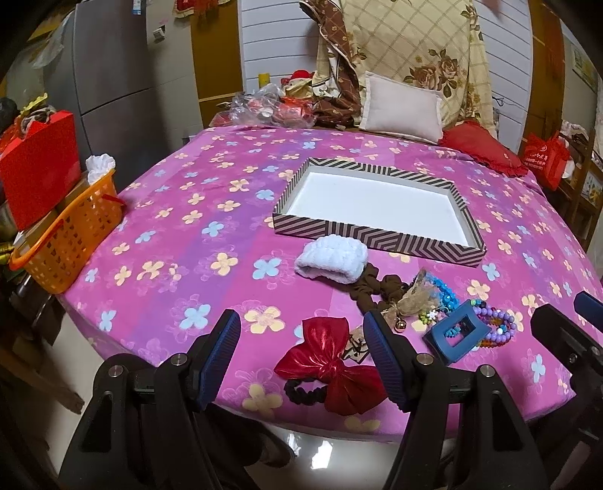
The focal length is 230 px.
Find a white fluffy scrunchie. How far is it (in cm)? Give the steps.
Pixel: (335, 257)
Edges: (302, 253), (366, 263)
Span in pixels = sqrt((366 - 302)^2 + (263 - 253)^2) = 65 px
Physical span ≈ 7.5 cm
Distance = focal length * physical span / span in pixels = 230 * 7.5 / 65 = 26.5 cm
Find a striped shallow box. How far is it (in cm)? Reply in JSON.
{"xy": [292, 225], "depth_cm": 33.1}
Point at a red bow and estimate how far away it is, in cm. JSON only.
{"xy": [354, 390], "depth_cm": 16.0}
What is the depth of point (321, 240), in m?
0.28
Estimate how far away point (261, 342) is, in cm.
23.0
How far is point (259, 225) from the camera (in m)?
0.37
